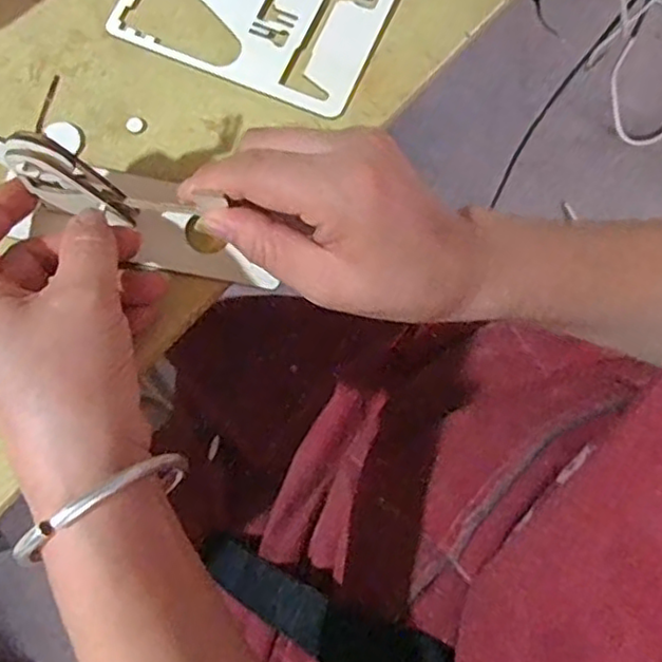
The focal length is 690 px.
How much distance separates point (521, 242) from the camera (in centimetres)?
33.4

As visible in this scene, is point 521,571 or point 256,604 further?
point 256,604

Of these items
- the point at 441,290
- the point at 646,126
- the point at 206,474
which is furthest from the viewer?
the point at 646,126

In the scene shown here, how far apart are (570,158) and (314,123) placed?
3.007ft

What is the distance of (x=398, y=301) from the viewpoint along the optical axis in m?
0.30

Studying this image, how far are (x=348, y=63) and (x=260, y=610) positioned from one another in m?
0.34

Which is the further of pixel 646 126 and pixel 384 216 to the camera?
pixel 646 126

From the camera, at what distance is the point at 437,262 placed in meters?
0.29

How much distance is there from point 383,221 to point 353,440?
0.25 m

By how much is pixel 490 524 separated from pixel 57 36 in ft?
1.15

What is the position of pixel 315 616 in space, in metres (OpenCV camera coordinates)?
(-0.011, 0.159, 0.409)

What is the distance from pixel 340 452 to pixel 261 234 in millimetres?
235

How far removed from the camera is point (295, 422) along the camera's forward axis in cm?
56.1

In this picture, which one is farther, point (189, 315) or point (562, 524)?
point (189, 315)

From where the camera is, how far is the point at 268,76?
362mm

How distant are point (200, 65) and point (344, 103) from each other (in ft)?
0.27

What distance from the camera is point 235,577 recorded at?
1.610 feet

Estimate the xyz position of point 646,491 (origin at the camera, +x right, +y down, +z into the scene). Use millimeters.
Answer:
(106, 53, 254)

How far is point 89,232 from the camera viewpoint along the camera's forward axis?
28.3 cm

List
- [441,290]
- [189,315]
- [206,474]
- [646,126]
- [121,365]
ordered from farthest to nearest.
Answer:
[646,126]
[206,474]
[189,315]
[441,290]
[121,365]

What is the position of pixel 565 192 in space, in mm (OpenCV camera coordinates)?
(379, -230, 1153)

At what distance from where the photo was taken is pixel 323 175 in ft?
0.89

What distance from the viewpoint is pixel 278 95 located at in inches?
14.21
